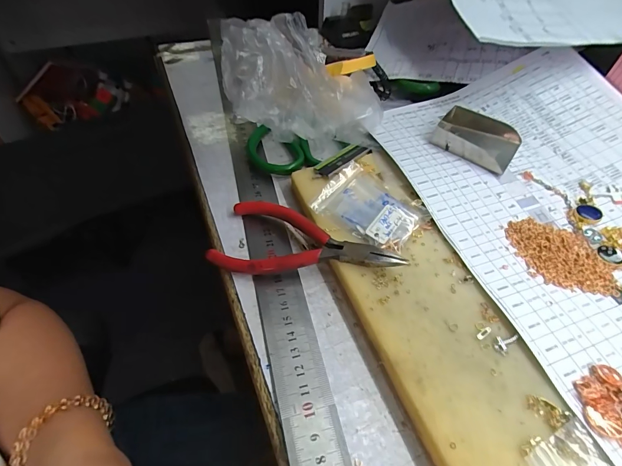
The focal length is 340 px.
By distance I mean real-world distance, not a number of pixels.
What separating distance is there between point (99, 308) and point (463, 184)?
3.729 feet

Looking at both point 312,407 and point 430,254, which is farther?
point 430,254

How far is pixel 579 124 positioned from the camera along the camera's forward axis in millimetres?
283

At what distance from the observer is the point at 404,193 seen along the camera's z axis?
0.250 metres

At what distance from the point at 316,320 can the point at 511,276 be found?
0.122m

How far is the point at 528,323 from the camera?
0.184m

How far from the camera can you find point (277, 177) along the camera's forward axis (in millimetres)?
283

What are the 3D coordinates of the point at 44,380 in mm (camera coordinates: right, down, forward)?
(-205, 114, 264)

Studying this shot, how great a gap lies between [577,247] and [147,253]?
108.6 centimetres

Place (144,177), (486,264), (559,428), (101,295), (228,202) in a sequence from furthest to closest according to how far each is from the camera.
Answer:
(144,177)
(101,295)
(228,202)
(486,264)
(559,428)

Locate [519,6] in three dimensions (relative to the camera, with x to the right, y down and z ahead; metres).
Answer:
(0.186, -0.202, 0.303)

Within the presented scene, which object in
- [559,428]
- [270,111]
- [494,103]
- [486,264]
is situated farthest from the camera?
[494,103]

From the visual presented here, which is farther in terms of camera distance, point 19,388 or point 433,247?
point 19,388

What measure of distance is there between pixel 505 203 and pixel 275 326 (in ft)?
0.597

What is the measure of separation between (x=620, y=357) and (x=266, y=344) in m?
0.189

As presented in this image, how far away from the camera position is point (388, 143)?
0.279 metres

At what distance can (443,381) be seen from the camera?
0.168 m

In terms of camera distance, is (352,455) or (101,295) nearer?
(352,455)

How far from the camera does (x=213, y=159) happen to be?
0.294m

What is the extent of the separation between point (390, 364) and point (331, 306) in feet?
0.172

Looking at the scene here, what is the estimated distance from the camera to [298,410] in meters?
0.172

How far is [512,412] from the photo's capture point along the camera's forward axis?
160 mm

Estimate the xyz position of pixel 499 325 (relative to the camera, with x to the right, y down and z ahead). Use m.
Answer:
(0.106, 0.052, 0.187)
